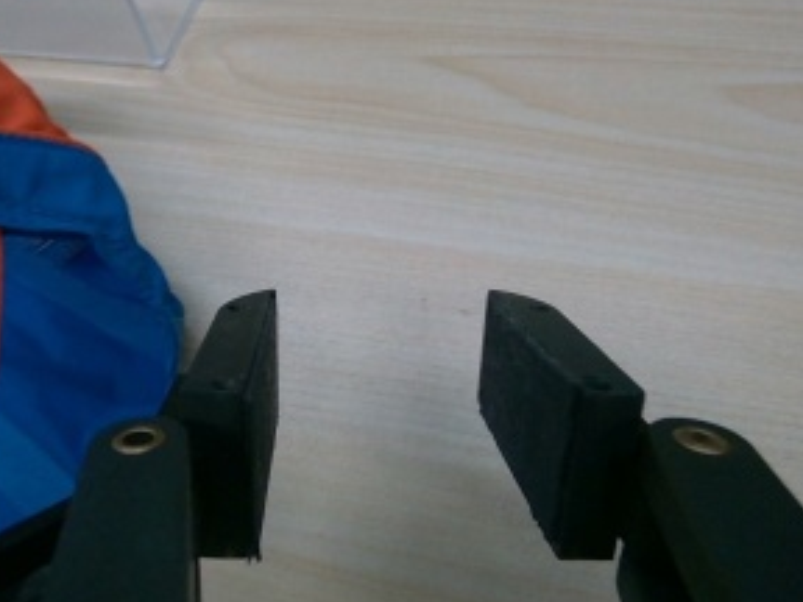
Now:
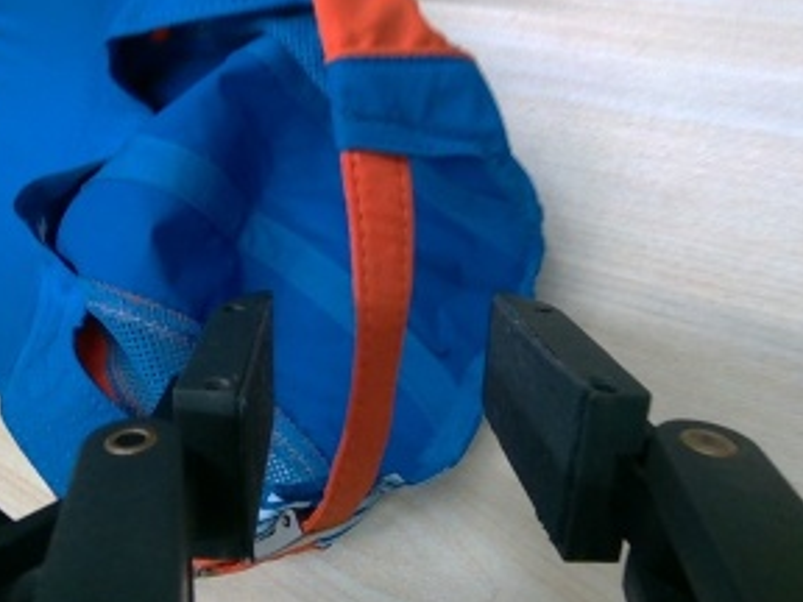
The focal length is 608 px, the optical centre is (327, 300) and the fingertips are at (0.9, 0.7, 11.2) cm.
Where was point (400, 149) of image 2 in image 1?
out of view
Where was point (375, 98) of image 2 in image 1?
out of view
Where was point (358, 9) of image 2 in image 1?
out of view
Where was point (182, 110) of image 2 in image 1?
out of view
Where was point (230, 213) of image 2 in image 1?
out of view
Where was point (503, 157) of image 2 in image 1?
[125, 244]
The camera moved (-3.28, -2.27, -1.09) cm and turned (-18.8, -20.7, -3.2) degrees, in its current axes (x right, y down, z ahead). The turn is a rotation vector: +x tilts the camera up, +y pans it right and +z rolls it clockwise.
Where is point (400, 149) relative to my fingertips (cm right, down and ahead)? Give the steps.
Same point in image 1: out of view, so can't triangulate
Depth ≈ 12.2 cm
Right of the camera = (x - centre x) × depth / focal length = (400 - 327) × 12.2 / 608 = 1.5 cm
Down from the camera = (y - centre y) × depth / focal length = (149 - 300) × 12.2 / 608 = -3.0 cm
Offset = (right, down, depth) - fingertips = (1.5, -3.0, 12.2) - (0.9, 0.7, 11.2) = (0.6, -3.7, 1.0) cm
If I closed now, would that point be between the fingertips? no
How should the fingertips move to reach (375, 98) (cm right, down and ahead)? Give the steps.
Same point in image 1: out of view, so can't triangulate
Depth ≈ 12.2 cm
Right of the camera = (x - centre x) × depth / focal length = (375 - 327) × 12.2 / 608 = 1.0 cm
Down from the camera = (y - centre y) × depth / focal length = (98 - 300) × 12.2 / 608 = -4.1 cm
Offset = (right, down, depth) - fingertips = (1.0, -4.1, 12.2) - (0.9, 0.7, 11.2) = (0.1, -4.8, 1.0) cm
If I closed now, would that point be between the fingertips? no
